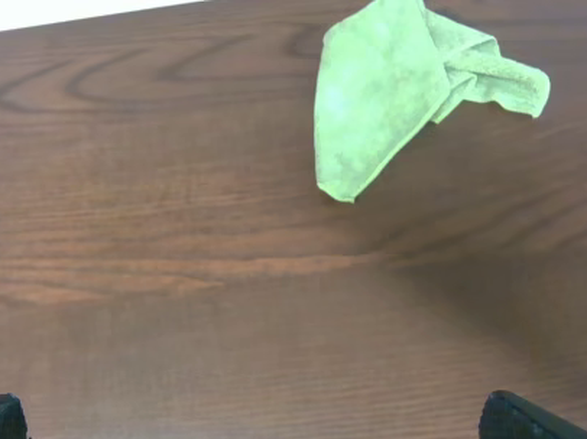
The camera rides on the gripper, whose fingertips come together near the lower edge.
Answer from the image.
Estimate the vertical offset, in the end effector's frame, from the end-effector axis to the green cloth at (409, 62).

6 centimetres up

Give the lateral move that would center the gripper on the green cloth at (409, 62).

15 centimetres right

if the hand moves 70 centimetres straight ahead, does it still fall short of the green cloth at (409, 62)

No

